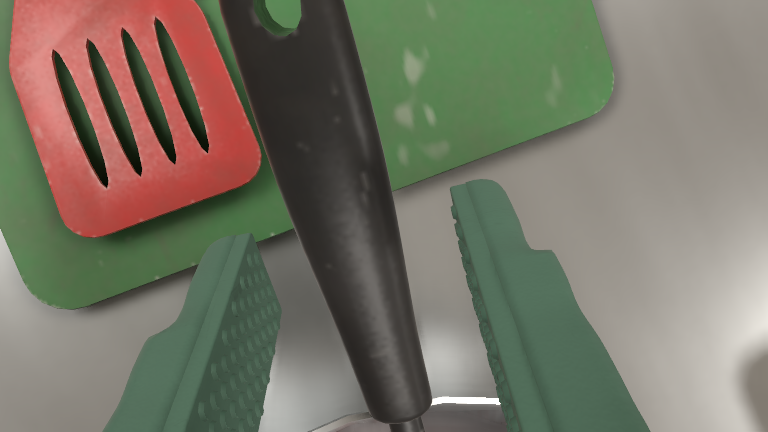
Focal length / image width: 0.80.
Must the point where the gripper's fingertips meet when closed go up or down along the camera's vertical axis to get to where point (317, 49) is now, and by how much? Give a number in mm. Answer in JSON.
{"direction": "up", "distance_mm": 36}

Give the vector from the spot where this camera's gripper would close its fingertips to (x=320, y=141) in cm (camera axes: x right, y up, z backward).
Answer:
(-0.8, 1.8, 1.8)

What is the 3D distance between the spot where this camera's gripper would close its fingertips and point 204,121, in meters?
0.117

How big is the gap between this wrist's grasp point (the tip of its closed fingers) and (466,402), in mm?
68

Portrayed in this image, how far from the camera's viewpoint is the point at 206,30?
237 millimetres

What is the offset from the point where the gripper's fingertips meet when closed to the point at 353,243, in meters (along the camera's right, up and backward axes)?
(-0.002, -0.003, 0.007)

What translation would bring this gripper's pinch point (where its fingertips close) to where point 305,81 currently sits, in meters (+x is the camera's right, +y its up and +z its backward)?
(-0.010, 0.030, 0.023)

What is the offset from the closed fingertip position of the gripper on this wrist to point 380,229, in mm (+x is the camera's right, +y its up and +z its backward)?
(4, 0, 7)

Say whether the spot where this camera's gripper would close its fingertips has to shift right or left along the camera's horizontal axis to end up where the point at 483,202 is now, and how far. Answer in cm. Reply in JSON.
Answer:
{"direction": "right", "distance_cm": 2.4}

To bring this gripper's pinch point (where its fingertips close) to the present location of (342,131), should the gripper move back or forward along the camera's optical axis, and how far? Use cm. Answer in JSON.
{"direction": "back", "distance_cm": 1.8}

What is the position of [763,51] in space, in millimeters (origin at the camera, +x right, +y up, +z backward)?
(183, 79, -297)

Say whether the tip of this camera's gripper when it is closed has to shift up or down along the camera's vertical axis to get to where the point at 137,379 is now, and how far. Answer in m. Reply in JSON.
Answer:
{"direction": "down", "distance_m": 0.022}

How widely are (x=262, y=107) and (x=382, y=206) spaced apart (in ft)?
0.111

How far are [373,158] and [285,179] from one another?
0.020m

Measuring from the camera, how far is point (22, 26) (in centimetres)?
22.8

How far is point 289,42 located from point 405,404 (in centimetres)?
9.6

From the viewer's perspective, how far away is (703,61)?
292 millimetres

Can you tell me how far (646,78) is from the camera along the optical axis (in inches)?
11.32

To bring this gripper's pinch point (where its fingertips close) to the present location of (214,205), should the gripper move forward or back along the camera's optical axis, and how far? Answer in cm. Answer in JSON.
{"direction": "forward", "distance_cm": 10.1}

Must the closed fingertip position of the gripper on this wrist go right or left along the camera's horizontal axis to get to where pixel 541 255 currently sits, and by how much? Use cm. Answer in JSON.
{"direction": "right", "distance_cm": 3.0}
